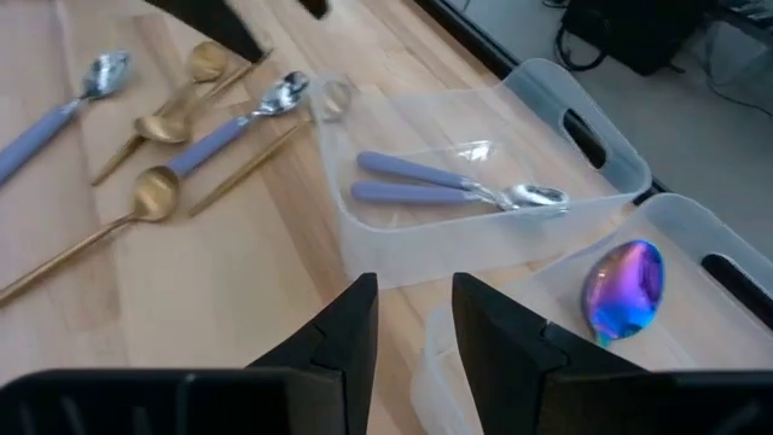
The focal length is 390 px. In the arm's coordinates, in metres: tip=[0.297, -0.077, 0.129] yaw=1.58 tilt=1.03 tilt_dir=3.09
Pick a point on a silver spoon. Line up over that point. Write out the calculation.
Silver spoon: at (105, 77)
Going straight down, the gripper lands at: (378, 404)
Offset right in the image ~ -0.239 m
Offset up in the image ~ 0.242 m
Image right, in the arm's axes = (cos(yaw), sin(yaw)) = (cos(1.58), sin(1.58)) = (-0.009, 1.000)
Image up, in the arm's axes = (-sin(yaw), cos(yaw)) = (-1.000, -0.009)
Move = offset right * image right + offset up * image up = -0.239 * (-0.009, 1.000) + 0.242 * (-1.000, -0.009) = (-0.240, -0.241) m
Target = tip + move = (0.297, -0.077) + (-0.240, -0.241) = (0.057, -0.318) m
Length of the move = sqrt((-0.240)**2 + (-0.241)**2) = 0.340 m
Lined up to begin with (within 0.02 m)? 0.340 >= 0.02, so no
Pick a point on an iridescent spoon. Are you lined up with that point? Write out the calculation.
Iridescent spoon: at (623, 282)
Going straight down, the gripper lands at: (378, 404)
Offset right in the image ~ 0.145 m
Offset up in the image ~ 0.064 m
Image right, in the arm's axes = (cos(yaw), sin(yaw)) = (cos(1.58), sin(1.58)) = (-0.009, 1.000)
Image up, in the arm's axes = (-sin(yaw), cos(yaw)) = (-1.000, -0.009)
Move = offset right * image right + offset up * image up = 0.145 * (-0.009, 1.000) + 0.064 * (-1.000, -0.009) = (-0.065, 0.144) m
Target = tip + move = (0.297, -0.077) + (-0.065, 0.144) = (0.232, 0.067) m
Length of the move = sqrt((-0.065)**2 + 0.144**2) = 0.158 m
Lined up (within 0.02 m)? 0.158 >= 0.02, so no
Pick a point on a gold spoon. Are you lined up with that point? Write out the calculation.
Gold spoon: at (157, 185)
Going straight down, the gripper lands at: (378, 404)
Offset right in the image ~ -0.156 m
Offset up in the image ~ 0.127 m
Image right, in the arm's axes = (cos(yaw), sin(yaw)) = (cos(1.58), sin(1.58)) = (-0.009, 1.000)
Image up, in the arm's axes = (-sin(yaw), cos(yaw)) = (-1.000, -0.009)
Move = offset right * image right + offset up * image up = -0.156 * (-0.009, 1.000) + 0.127 * (-1.000, -0.009) = (-0.126, -0.157) m
Target = tip + move = (0.297, -0.077) + (-0.126, -0.157) = (0.171, -0.234) m
Length of the move = sqrt((-0.126)**2 + (-0.157)**2) = 0.201 m
Lined up (within 0.02 m)? 0.201 >= 0.02, so no
